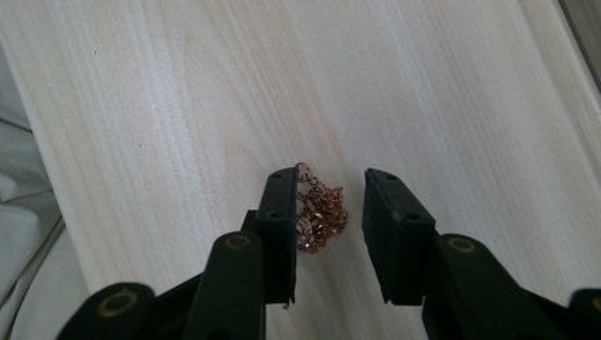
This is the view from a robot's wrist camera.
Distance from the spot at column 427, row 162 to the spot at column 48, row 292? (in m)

0.254 m

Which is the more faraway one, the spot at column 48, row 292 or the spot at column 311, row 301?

the spot at column 48, row 292

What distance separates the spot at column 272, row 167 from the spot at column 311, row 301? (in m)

0.051 m

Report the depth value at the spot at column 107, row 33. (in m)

0.117 m

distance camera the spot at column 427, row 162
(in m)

0.114 m

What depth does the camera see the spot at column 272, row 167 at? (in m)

0.115 m

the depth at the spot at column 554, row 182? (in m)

0.112 m

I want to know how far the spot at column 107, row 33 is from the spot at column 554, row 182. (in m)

0.177 m

